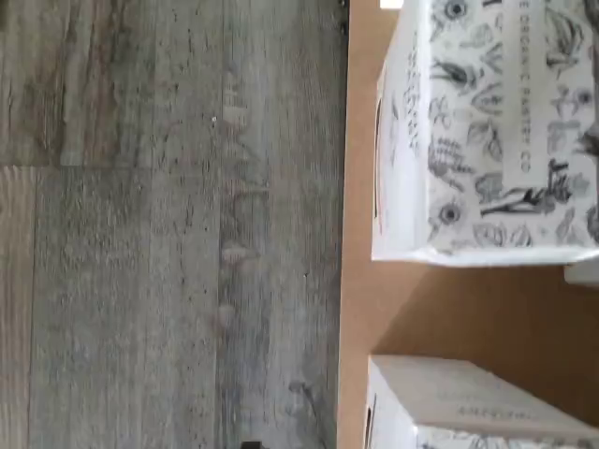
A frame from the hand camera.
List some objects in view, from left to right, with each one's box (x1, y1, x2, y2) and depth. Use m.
- white patterned box: [364, 356, 599, 449]; 0.223 m
- white patterned box: [373, 0, 599, 267]; 0.192 m

